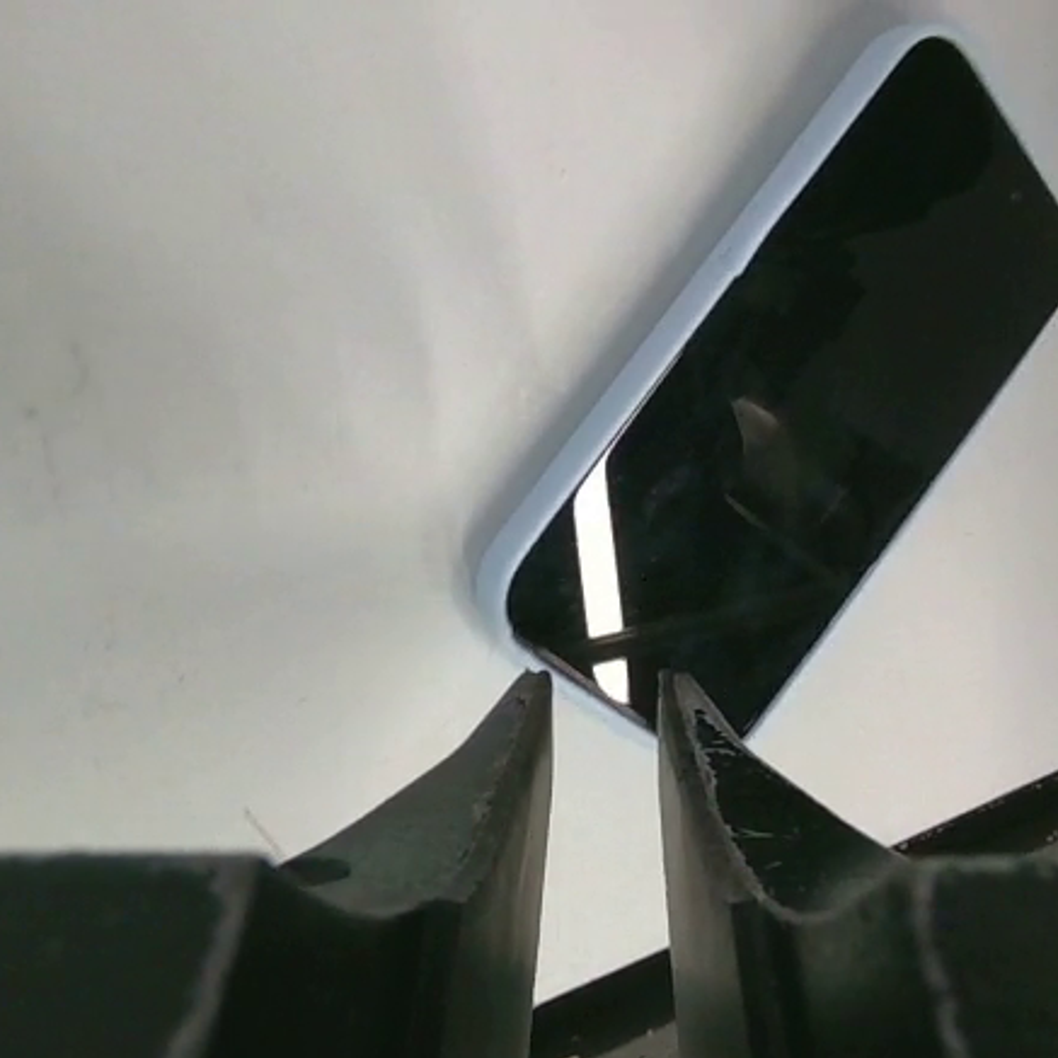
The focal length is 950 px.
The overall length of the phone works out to 14.7 cm.
